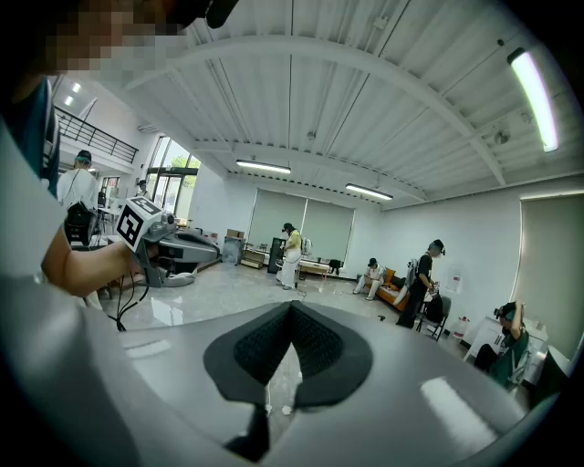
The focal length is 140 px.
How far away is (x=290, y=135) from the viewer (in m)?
2.08

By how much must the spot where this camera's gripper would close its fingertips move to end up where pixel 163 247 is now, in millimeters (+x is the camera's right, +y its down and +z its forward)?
(-206, -28, 74)

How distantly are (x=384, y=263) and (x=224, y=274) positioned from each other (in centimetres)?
489.9

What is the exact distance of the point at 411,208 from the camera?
3.23m

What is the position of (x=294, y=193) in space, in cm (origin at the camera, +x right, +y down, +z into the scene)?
(9.7, -132.8, 458.9)

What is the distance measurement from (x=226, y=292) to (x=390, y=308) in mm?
3722

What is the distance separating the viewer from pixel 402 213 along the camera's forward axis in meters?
3.58

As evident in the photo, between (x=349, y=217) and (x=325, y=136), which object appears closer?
(x=325, y=136)

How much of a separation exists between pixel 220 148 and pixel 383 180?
358.3 cm

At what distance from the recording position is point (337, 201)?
4.62 metres

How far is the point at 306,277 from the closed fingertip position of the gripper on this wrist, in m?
4.38

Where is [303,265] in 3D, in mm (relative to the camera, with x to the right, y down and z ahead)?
(362, 1007, 4089)

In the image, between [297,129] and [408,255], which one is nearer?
[297,129]

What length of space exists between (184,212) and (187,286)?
4.02 m

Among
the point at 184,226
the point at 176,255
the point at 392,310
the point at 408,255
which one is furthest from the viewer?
the point at 184,226

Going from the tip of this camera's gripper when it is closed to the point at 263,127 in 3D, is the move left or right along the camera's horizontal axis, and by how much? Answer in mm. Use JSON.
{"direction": "left", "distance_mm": 463}

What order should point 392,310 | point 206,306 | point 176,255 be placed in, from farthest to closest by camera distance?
point 392,310, point 206,306, point 176,255

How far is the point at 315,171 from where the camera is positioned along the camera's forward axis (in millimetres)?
3342

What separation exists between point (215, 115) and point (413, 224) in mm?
5139

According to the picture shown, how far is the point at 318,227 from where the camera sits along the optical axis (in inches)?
186.74

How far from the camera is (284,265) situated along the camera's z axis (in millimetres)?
3160

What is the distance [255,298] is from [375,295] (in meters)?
3.33

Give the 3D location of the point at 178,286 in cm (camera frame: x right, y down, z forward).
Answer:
(-205.4, 98.6, 199.4)

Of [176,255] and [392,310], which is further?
[392,310]

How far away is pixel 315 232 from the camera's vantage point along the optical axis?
474.5cm

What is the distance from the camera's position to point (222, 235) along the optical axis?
4552 mm

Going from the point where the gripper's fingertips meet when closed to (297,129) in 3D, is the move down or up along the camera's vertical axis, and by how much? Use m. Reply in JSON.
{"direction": "up", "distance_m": 1.706}
